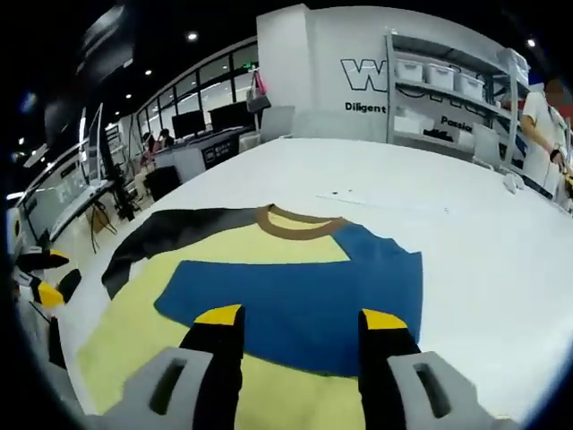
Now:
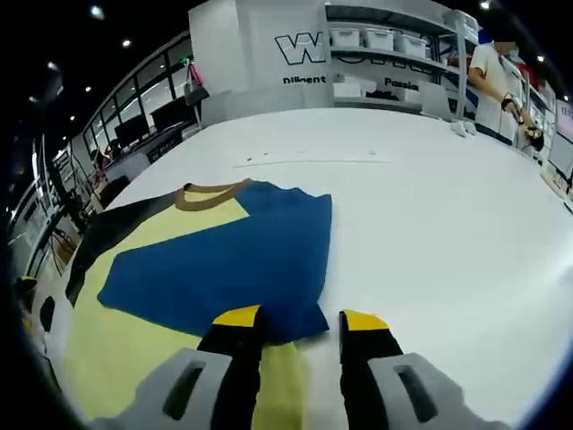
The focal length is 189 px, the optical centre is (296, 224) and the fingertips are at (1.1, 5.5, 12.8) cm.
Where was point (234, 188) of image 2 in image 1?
[329, 224]
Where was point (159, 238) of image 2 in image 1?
[239, 259]
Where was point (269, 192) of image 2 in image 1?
[366, 237]
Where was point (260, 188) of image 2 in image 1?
[356, 231]
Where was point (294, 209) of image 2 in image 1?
[391, 262]
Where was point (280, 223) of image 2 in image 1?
[381, 274]
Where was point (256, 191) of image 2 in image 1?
[353, 233]
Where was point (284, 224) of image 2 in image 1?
[385, 275]
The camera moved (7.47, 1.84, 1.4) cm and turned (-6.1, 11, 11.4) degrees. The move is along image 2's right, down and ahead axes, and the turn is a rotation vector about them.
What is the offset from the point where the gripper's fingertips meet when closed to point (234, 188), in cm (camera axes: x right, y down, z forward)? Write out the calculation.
Match in image 1: (329, 224)
Lens distortion: small
Without the rotation = (329, 224) rotated by (6.1, -11, -11.4) degrees = (290, 201)
Parallax in x = 290 - 234 = 56 px
Pixels from centre = 290 - 296 = -6 px
Depth = (focal length · move right - pixels from centre · move ahead) / parallax = (189 · 7.47 - (-6) · 1.4) / 56 = (1411.83 - (-8.4)) / 56 = 1420.23 / 56 = 25.4 cm
Right of the camera ≈ -8.8 cm
Down from the camera ≈ -5.1 cm
Offset = (right, down, depth) - fingertips = (-8.8, -5.1, 25.4) - (1.1, 5.5, 12.8) = (-9.9, -10.6, 12.6) cm
Would the fingertips close on that exact spot? no
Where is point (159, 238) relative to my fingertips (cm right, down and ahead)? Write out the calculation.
Match in image 1: (239, 259)
Lens distortion: too large to triangulate
Depth by eye ≈ 19.9 cm
Right of the camera ≈ -17.8 cm
Down from the camera ≈ 1.9 cm
Offset = (right, down, depth) - fingertips = (-17.8, 1.9, 19.9) - (1.1, 5.5, 12.8) = (-18.9, -3.6, 7.1) cm
Would the fingertips close on that exact spot? no
